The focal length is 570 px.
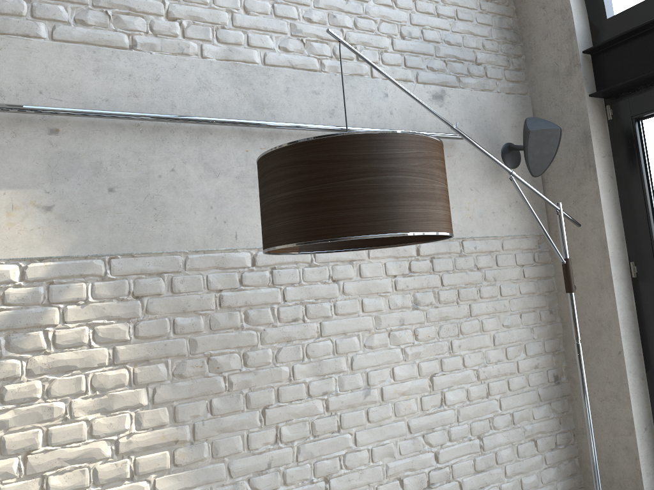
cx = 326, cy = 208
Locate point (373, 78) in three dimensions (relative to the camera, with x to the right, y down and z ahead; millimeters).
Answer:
(221, -622, 2697)

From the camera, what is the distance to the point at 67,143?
2.01 metres

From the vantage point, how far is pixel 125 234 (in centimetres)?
205

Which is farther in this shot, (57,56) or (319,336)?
(319,336)

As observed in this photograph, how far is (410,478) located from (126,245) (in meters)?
1.56

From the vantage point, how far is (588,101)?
2887mm

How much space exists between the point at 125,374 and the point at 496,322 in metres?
1.76

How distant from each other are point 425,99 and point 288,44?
0.76 meters

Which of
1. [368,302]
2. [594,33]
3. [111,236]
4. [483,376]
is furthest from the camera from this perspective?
[594,33]

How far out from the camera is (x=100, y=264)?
200cm

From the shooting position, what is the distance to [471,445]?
103 inches

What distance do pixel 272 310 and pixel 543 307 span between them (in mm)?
1550

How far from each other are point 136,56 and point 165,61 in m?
0.11

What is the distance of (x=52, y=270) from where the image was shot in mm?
1921

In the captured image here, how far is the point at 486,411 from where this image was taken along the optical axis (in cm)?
270

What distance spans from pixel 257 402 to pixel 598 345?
1755mm

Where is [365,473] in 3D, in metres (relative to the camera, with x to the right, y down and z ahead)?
(0.16, 1.11, 2.35)

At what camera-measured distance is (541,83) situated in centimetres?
313

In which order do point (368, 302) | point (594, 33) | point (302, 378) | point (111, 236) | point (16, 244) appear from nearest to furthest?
point (16, 244) < point (111, 236) < point (302, 378) < point (368, 302) < point (594, 33)

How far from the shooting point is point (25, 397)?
1827 millimetres

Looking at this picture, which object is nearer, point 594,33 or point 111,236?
point 111,236

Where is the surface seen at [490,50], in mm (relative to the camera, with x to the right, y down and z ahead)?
(898, -865, 3099)

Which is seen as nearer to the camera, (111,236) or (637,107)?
(111,236)
